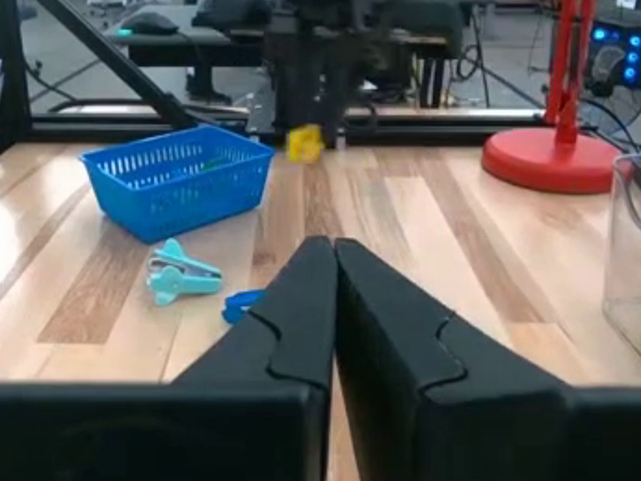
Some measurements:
Query: Tell me if the basket seen at (177, 181) is wider than 7.7 cm. Yes or no?
Result: yes
Query: Tell me how far into the scene the basket seen at (177, 181) sits, measured from the camera. Report lengths in cm.
Result: 49.9 cm
